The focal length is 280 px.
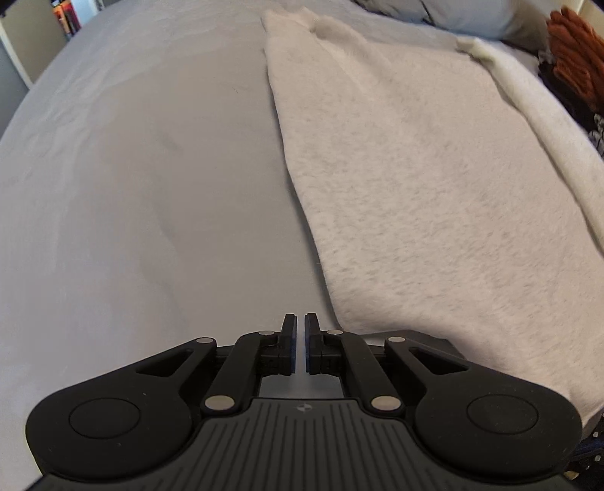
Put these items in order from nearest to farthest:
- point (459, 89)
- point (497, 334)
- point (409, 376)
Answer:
1. point (409, 376)
2. point (497, 334)
3. point (459, 89)

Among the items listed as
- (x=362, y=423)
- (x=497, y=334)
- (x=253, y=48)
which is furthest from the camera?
(x=253, y=48)

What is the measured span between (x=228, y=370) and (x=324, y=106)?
0.249 metres

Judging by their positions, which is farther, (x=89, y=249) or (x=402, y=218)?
(x=89, y=249)

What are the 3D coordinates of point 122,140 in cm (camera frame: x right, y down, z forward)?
(-21.6, -12.8, 27.4)

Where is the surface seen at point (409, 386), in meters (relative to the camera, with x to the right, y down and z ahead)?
(0.032, 0.042, 0.073)

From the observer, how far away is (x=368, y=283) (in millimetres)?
172

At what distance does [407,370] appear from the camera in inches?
3.00

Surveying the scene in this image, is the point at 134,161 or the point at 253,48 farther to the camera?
the point at 253,48

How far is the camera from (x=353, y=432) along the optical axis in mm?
51

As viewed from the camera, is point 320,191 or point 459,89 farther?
point 459,89

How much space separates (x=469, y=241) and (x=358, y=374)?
0.610 feet

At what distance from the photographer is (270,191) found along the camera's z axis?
0.244m

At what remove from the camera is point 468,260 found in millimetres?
198

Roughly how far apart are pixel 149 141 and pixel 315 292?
0.247 meters

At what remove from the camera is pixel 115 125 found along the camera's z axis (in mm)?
287

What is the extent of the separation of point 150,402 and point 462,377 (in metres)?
0.081

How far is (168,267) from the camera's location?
0.215 meters

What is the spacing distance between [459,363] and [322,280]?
14.7 centimetres

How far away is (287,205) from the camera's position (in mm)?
239

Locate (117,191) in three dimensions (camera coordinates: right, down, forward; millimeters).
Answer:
(-192, -57, 245)

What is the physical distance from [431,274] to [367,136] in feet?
0.387

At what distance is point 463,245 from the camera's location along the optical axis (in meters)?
0.203
